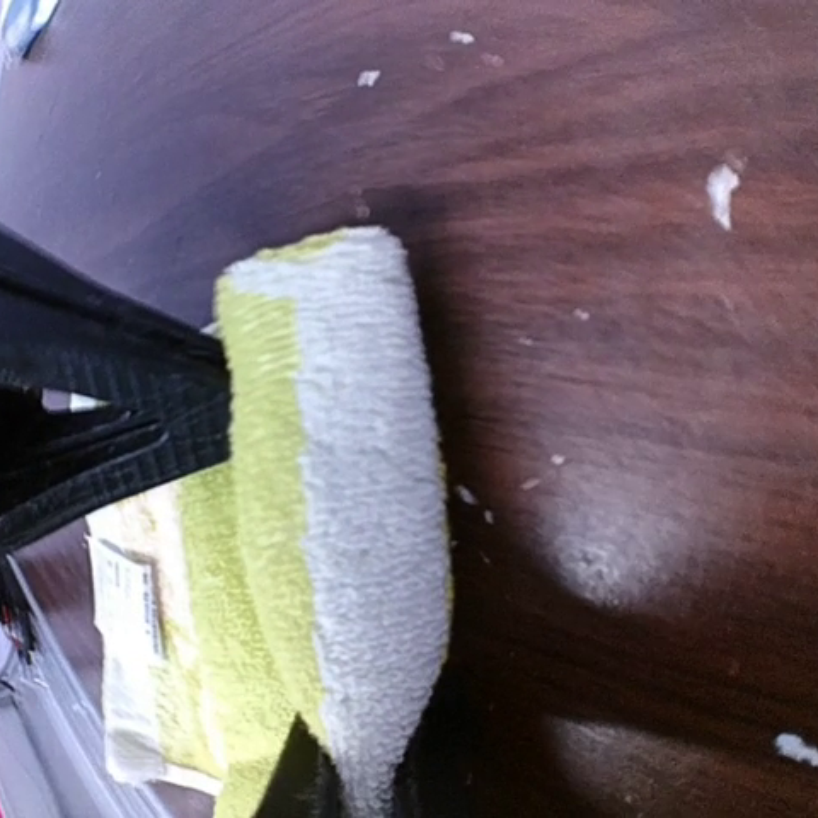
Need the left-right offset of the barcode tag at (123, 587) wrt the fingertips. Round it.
left 6 centimeters
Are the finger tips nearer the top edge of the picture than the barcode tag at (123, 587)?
no
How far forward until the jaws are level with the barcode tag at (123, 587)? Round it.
approximately 4 centimeters
